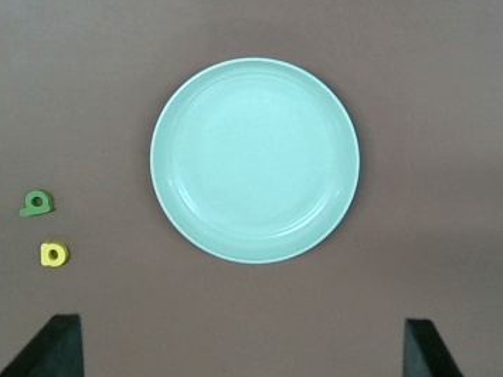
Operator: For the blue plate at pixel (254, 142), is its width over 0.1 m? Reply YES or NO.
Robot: YES
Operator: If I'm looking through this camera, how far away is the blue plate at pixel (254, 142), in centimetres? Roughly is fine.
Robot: 54 cm
